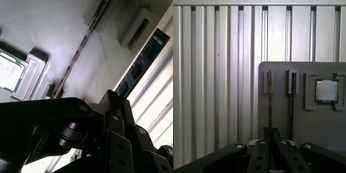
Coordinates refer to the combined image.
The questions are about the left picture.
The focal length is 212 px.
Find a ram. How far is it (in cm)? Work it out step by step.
Pixel: (144, 60)
Endpoints: (119, 95), (163, 32)
Size in the image = sqrt((163 - 119)^2 + (95 - 32)^2) = 77 px
Physical size ≈ 5.1 cm
Distance = focal length * physical size / size in the image = 212 * 5.1 / 77 = 14.0 cm
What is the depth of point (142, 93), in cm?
23.6
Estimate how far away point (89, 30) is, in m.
0.190
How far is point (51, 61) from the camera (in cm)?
20.7
